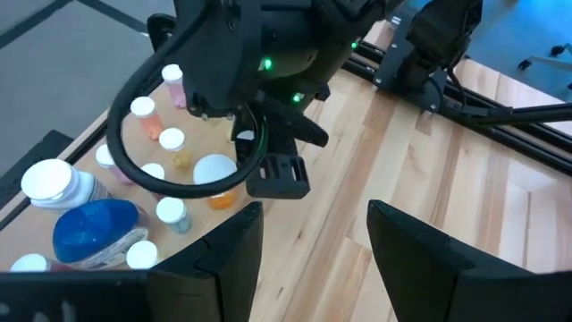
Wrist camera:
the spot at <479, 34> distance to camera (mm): 2021
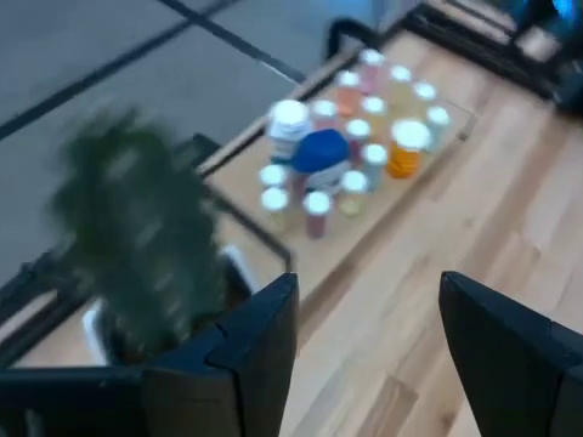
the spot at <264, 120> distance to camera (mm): 604
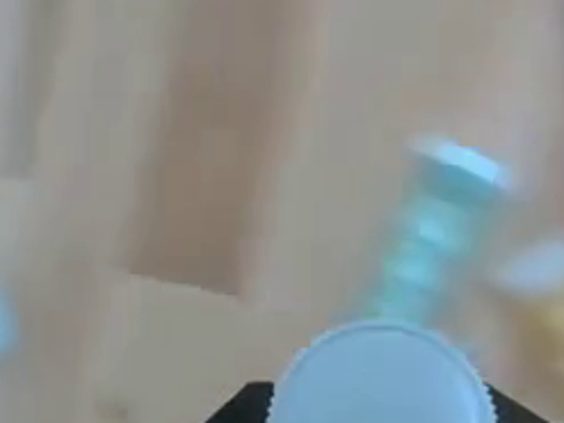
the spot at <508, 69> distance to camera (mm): 253
